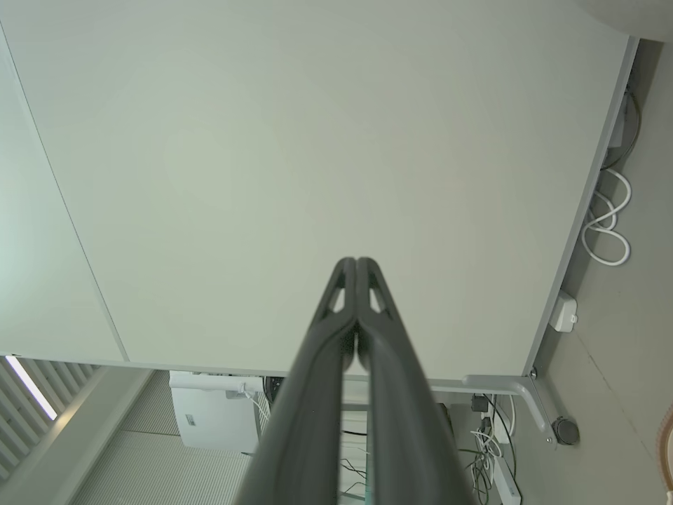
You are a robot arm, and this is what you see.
Range to the surface at column 219, row 408? Report lengths in cm. Answer: 132.5
Depth reading at the surface at column 161, row 31? Report lengths in cm. Answer: 60.7
Is the surface at column 244, row 341 or is the surface at column 92, row 223 the farther one from the camera? Answer: surface at column 244, row 341
How far off is the surface at column 642, row 421 from whoever took this picture? Report lengths in cm. Answer: 58.7
Say the depth of the surface at column 3, row 103. Report lengths in cm. Answer: 69.5
What's the length of the vector from the surface at column 161, row 31 to the surface at column 642, row 421? Report lengths in cm. Answer: 113.1
Report the point-to-point distance between the surface at column 92, row 223 and the surface at column 244, row 341. Report lengths in cm. Answer: 46.8
